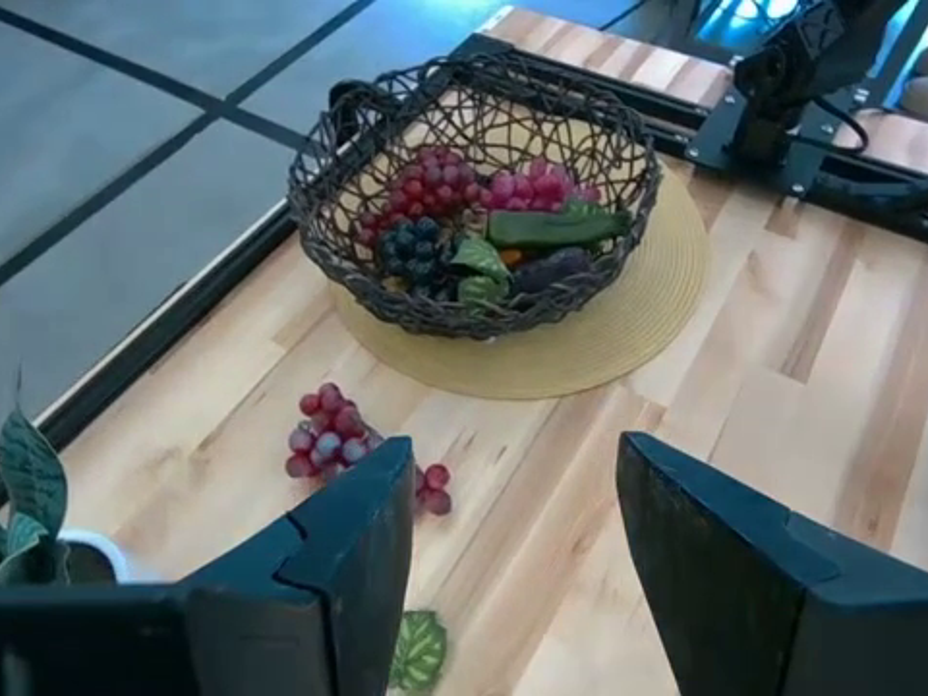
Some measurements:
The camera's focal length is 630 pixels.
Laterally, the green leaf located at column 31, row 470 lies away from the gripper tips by 230 millimeters to the left.
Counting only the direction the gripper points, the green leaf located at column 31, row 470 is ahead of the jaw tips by 183 millimeters.
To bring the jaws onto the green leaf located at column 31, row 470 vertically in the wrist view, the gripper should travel 111 millimeters down.
